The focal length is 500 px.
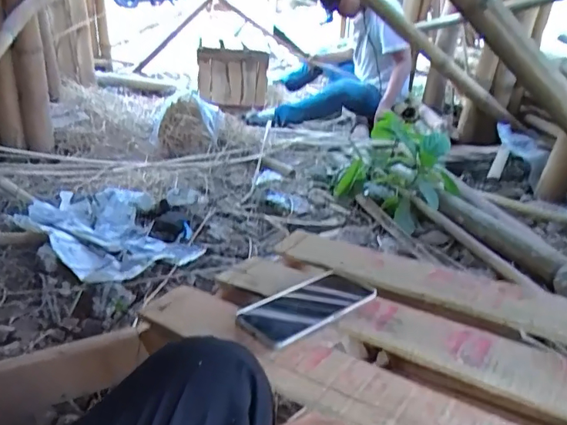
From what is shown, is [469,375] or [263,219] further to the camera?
[263,219]

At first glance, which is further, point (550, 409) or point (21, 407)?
point (21, 407)

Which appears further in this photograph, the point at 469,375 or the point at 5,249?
the point at 5,249

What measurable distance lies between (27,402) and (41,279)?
1.207ft

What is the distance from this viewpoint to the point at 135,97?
2.406 metres

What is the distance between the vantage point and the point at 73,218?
134.9 cm

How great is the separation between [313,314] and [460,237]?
894mm

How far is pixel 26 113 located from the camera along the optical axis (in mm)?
1682

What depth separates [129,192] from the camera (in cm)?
148.8

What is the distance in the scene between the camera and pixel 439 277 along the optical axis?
25.07 inches

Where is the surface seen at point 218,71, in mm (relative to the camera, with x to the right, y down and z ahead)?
(-293, -635, 2261)

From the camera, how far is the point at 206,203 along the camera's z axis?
4.946 ft

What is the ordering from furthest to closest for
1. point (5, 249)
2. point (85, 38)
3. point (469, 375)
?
1. point (85, 38)
2. point (5, 249)
3. point (469, 375)

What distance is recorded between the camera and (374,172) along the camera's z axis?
1.600 metres

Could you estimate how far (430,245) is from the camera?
1.305 meters

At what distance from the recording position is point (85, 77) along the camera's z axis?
232.4 cm

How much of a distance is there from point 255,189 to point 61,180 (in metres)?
0.610

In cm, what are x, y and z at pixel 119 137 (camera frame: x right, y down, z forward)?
(-60.2, -27.5, 184.2)

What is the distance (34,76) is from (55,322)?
0.973 metres

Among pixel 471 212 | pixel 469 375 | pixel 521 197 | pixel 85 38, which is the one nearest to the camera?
pixel 469 375

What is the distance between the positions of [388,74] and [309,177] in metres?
0.765

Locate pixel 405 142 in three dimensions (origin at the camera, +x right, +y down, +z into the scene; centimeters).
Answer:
(38.8, -22.4, 157.8)

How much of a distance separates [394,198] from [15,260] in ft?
3.376
